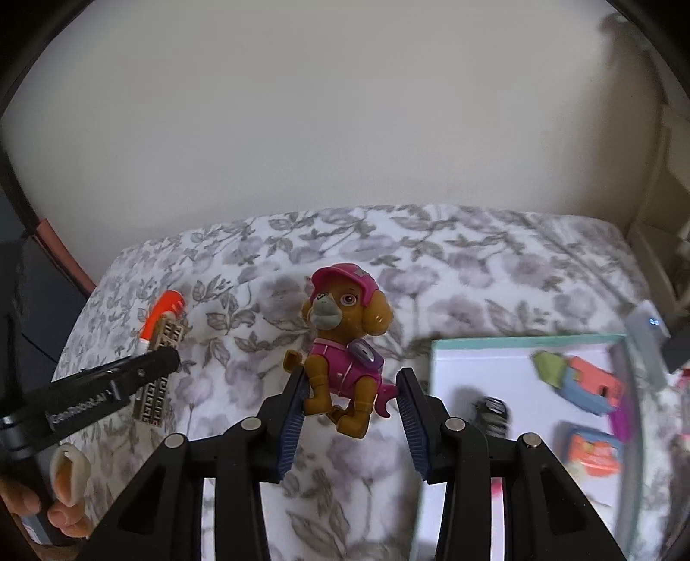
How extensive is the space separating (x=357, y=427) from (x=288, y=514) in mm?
160

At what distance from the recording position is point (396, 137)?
32.7 cm

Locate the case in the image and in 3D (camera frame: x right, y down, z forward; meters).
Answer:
(160,380), at (-0.127, 0.051, 0.140)

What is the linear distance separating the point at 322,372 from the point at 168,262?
1.707 ft

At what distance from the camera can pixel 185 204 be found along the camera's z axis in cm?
47.4

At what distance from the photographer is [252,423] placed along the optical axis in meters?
0.077

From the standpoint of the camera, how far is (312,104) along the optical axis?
306mm

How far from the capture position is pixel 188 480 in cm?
5.4

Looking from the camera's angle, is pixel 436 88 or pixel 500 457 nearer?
pixel 500 457

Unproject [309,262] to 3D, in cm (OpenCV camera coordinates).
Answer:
(-5.4, -5.5, 34.9)

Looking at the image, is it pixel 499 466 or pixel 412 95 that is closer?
pixel 499 466

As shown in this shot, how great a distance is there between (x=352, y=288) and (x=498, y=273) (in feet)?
0.779

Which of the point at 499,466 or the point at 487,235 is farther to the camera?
the point at 487,235

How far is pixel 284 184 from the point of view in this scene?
415 millimetres

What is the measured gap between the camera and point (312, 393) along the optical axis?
11.7cm

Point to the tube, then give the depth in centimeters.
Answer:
[153, 316], 16.2 centimeters

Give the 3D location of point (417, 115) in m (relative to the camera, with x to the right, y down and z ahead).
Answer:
(0.094, -0.264, 0.294)

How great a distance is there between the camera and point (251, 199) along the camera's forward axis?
1.471ft

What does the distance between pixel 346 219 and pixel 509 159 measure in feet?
0.903
